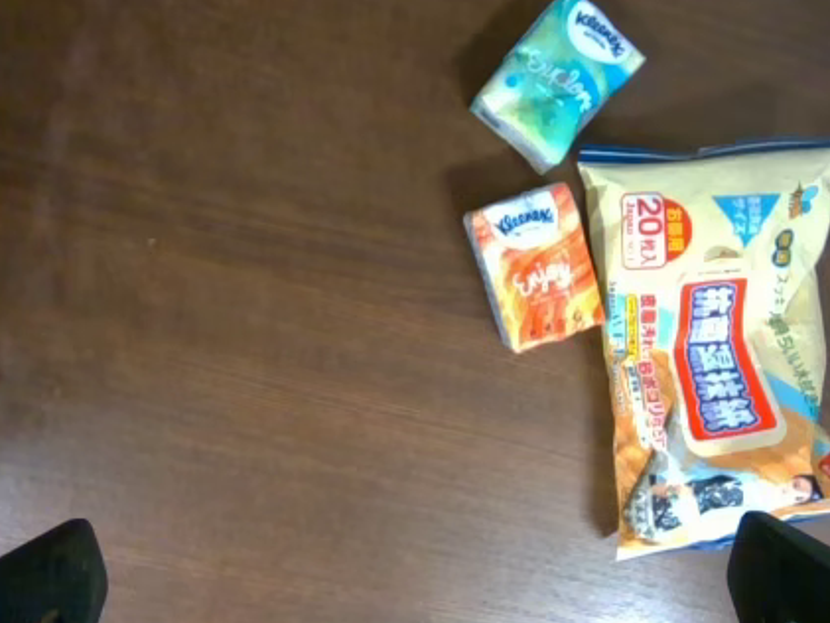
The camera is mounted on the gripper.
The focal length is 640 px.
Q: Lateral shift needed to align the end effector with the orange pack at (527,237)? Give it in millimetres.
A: My estimate is 51 mm to the right.
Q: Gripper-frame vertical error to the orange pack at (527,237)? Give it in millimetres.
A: Move the gripper 26 mm down.
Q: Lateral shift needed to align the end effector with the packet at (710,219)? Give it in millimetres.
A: My estimate is 144 mm to the right.
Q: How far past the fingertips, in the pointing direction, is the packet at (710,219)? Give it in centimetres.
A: Approx. 24.0 cm.
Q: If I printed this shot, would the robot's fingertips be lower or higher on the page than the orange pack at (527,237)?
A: In the shot, the robot's fingertips appear lower than the orange pack at (527,237).
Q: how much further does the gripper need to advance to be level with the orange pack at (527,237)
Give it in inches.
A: Roughly 9.0 in.
